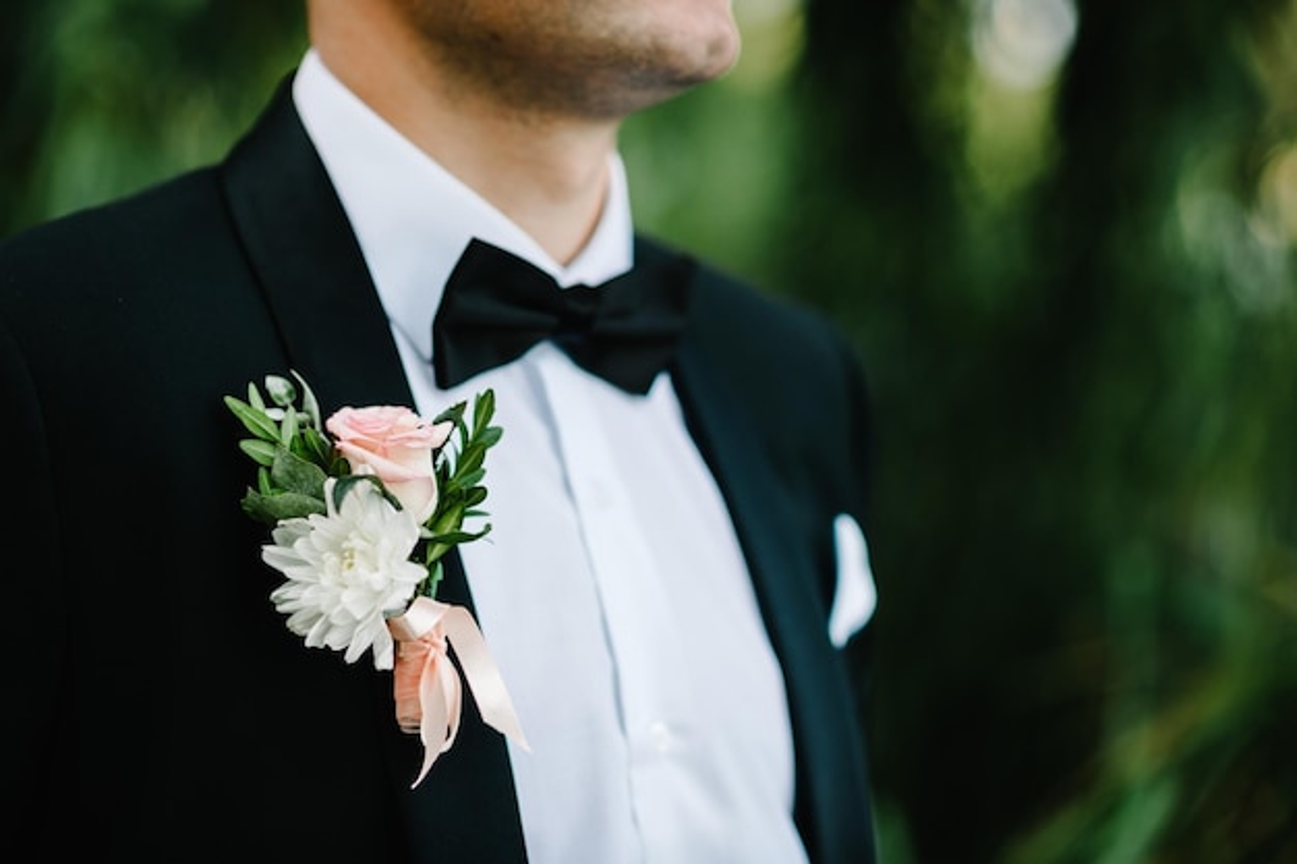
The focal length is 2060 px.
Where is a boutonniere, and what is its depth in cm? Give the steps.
Position in the image: (376, 543)
Endpoints: (293, 373), (454, 738)
Span in the image = sqrt((454 - 293)**2 + (738 - 373)**2) = 399 px
Physical span ~ 13.9 cm
Distance = focal length * physical span / span in the image = 2060 * 13.9 / 399 = 71.8 cm
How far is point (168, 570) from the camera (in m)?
0.731
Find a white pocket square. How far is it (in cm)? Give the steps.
Position in the image: (850, 583)
Endpoints: (844, 645), (850, 516)
Span in the image = sqrt((850 - 844)**2 + (645 - 516)**2) = 129 px
Physical span ~ 5.9 cm
Distance = focal length * physical span / span in the image = 2060 * 5.9 / 129 = 94.2 cm
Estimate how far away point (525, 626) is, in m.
0.787
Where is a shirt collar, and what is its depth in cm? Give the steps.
Position in the image: (429, 208)
Endpoints: (293, 96), (599, 282)
Span in the image = sqrt((599 - 293)**2 + (282 - 96)**2) = 358 px
Physical span ~ 14.3 cm
Distance = focal length * physical span / span in the image = 2060 * 14.3 / 358 = 82.3 cm
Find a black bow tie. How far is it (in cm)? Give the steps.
Position in the image: (560, 315)
Endpoints: (434, 320), (684, 315)
Span in the image = sqrt((684 - 434)**2 + (320 - 315)**2) = 250 px
Physical span ~ 10.2 cm
Distance = focal length * physical span / span in the image = 2060 * 10.2 / 250 = 84.0 cm
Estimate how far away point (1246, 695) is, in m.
1.203
